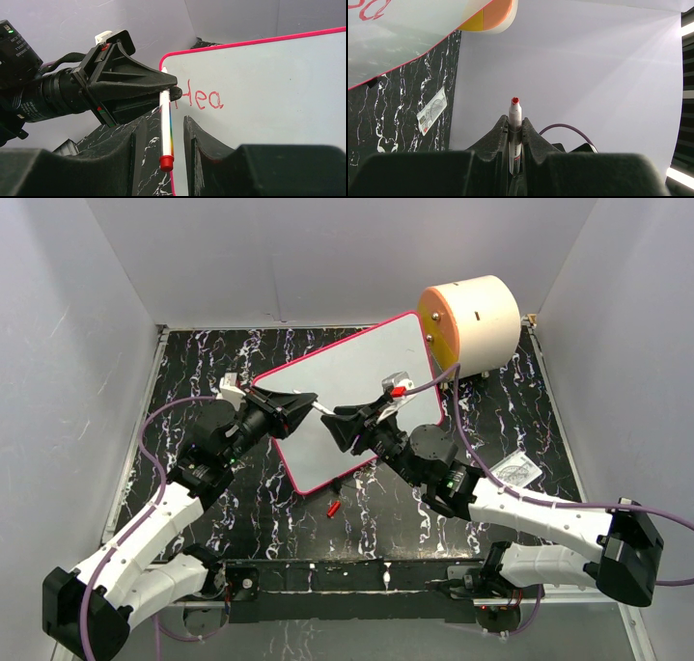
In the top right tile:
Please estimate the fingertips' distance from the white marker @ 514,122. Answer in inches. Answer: 1.4 inches
